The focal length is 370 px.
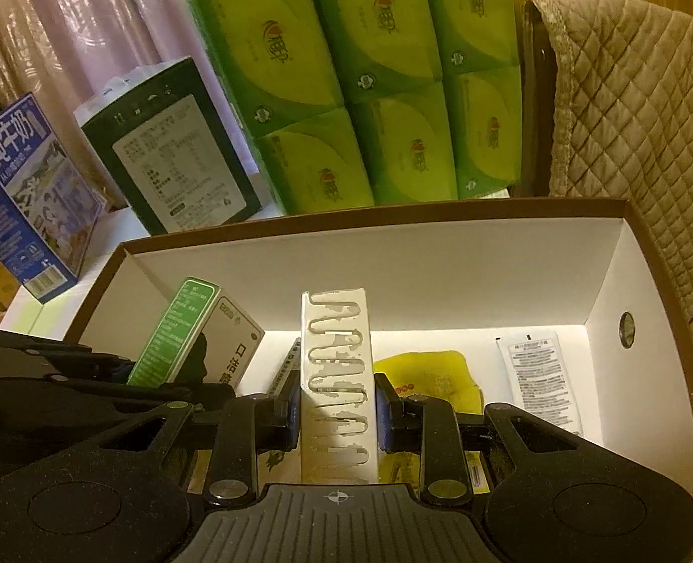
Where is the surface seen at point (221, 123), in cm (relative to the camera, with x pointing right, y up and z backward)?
(-12.6, 16.1, -33.9)

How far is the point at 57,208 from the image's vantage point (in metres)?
0.426

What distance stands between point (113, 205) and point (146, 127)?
1.255 ft

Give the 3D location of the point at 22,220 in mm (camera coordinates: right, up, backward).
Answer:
(-419, 83, -341)

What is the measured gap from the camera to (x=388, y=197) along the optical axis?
332 mm

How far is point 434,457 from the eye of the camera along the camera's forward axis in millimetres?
67

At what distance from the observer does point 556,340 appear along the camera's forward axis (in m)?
0.230

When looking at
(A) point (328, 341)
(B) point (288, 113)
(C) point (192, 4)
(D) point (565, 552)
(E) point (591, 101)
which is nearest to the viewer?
(D) point (565, 552)

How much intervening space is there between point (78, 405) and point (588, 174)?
0.483 meters

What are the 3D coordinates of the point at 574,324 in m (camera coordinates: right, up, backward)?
(0.167, -0.031, -0.234)

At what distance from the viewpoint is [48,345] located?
0.477 feet

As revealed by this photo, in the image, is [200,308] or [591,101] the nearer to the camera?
[200,308]

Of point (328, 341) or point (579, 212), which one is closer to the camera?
point (328, 341)

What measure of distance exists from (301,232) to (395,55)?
158 millimetres

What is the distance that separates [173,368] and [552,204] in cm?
21.0

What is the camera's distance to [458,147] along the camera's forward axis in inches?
12.25

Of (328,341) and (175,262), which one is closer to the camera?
(328,341)

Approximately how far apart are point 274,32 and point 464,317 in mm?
239

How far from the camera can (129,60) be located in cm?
95.6

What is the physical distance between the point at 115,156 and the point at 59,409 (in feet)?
0.910

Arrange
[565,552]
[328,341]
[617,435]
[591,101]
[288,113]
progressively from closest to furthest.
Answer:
1. [565,552]
2. [328,341]
3. [617,435]
4. [288,113]
5. [591,101]

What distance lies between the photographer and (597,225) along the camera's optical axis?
166 millimetres

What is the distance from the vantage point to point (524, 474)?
0.056m
